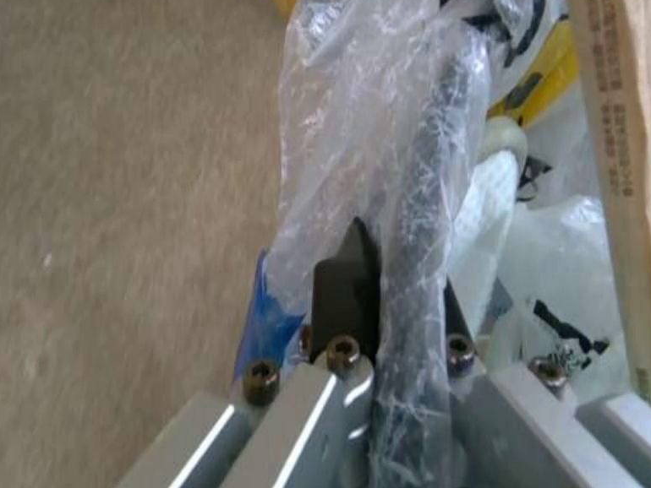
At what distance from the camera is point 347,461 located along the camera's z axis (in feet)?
0.314

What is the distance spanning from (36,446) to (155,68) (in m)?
0.306

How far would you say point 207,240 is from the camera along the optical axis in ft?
1.334

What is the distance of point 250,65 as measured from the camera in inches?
19.43

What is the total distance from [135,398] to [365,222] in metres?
0.297

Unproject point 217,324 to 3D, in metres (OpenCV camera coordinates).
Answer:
(-0.098, 0.056, 0.382)

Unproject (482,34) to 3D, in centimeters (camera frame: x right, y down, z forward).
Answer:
(4.5, -4.5, 11.9)

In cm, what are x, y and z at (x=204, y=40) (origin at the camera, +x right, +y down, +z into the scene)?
(-14.3, -18.0, 49.7)

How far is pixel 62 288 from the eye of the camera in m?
0.370

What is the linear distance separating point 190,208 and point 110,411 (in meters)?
0.157

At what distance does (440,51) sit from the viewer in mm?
118

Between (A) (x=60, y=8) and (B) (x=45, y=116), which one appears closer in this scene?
(B) (x=45, y=116)

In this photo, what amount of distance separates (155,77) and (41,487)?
0.319m

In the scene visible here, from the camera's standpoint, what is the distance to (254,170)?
1.443 ft

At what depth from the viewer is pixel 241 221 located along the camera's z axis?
1.368 ft

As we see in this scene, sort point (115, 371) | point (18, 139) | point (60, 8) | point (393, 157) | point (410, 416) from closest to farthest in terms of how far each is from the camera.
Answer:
point (410, 416) → point (393, 157) → point (115, 371) → point (18, 139) → point (60, 8)

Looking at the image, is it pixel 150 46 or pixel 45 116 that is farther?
pixel 150 46

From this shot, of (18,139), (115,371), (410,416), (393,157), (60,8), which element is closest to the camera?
(410,416)

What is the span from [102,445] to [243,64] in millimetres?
332

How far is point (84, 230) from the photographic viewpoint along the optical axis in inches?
15.46

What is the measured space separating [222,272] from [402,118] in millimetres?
305

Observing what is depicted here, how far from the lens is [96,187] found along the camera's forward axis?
410 mm
